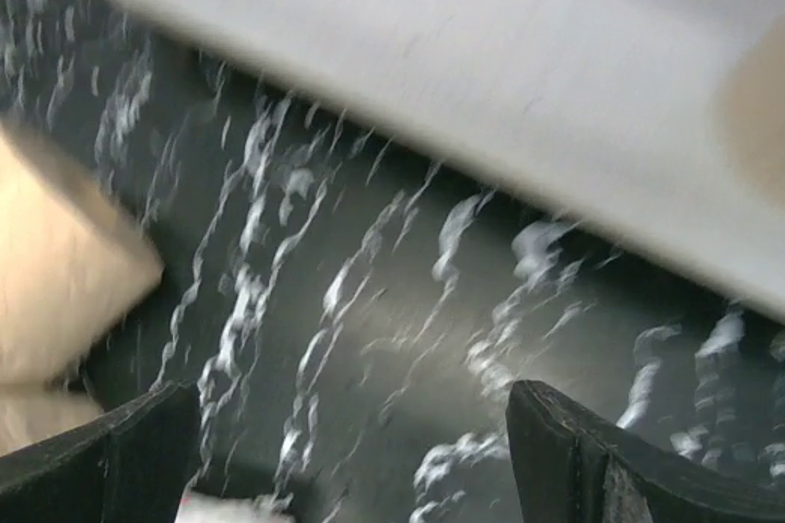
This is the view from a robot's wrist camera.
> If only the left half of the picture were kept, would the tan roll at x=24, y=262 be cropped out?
no
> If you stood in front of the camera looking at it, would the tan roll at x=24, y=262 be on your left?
no
